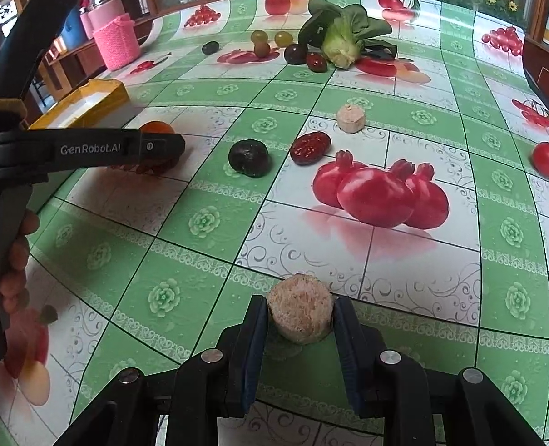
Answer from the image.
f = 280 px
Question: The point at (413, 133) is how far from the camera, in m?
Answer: 0.194 m

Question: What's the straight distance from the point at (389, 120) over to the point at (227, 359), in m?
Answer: 0.211 m

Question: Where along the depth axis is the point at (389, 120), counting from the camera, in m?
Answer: 0.206 m

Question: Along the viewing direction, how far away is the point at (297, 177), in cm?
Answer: 17.8 cm

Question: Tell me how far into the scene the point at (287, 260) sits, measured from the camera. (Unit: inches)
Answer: 5.7 in

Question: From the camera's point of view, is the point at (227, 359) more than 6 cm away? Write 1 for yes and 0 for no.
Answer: 1

